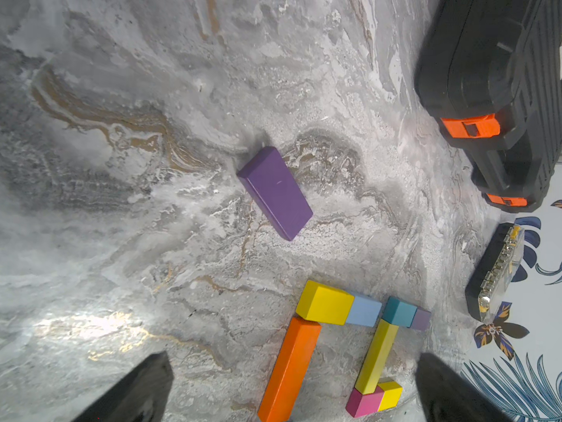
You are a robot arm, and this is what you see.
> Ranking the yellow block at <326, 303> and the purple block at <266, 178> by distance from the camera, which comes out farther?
the yellow block
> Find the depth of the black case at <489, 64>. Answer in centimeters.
21.6cm
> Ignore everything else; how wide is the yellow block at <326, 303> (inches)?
1.2in
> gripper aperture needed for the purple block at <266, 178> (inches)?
1.2in
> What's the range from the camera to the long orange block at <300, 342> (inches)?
9.0in
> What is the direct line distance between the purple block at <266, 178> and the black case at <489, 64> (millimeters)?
209mm
